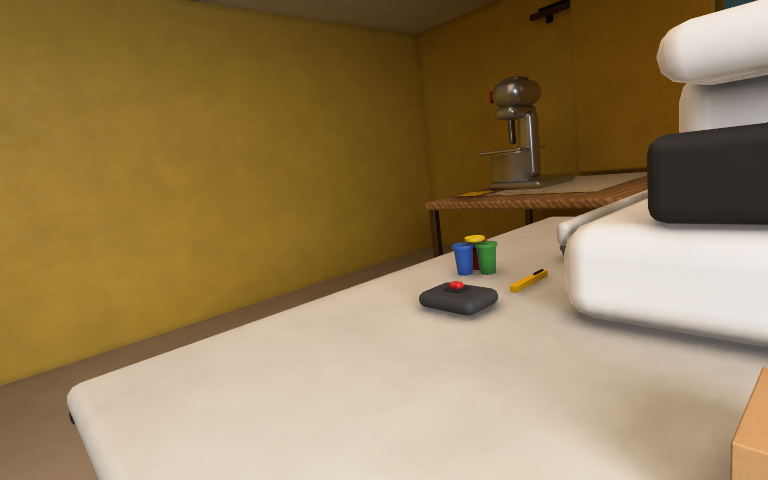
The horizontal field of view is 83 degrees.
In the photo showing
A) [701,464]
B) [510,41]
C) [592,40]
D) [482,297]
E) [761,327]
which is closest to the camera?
[701,464]

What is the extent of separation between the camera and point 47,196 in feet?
9.777

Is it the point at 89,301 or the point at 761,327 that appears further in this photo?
the point at 89,301

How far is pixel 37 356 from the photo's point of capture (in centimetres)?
298.1

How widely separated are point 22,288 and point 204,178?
1449 mm

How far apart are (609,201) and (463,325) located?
185.2 centimetres

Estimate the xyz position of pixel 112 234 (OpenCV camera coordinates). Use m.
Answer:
(-2.016, -0.041, 3.247)

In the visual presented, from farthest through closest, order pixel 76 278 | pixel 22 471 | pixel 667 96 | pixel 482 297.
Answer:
pixel 667 96
pixel 76 278
pixel 22 471
pixel 482 297

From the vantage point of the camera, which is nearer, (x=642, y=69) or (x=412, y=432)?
(x=412, y=432)

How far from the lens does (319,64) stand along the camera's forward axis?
4.391m

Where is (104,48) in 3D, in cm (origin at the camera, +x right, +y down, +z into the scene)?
(-202.2, -138.5, 316.3)

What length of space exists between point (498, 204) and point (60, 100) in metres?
3.070

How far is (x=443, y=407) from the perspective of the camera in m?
0.622

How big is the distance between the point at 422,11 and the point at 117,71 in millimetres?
2903

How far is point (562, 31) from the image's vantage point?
4047 millimetres

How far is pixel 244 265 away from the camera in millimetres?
3950

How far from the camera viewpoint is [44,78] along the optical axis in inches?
115.83

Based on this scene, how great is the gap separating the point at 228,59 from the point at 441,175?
2.759 meters

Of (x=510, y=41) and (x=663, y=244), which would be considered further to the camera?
(x=510, y=41)

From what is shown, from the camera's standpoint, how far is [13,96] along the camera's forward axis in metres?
2.840

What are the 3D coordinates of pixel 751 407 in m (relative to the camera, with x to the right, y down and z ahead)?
(0.336, 0.153, 0.400)

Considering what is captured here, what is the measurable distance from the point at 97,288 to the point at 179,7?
7.472 ft

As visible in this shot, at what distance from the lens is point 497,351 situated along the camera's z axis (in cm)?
77.4
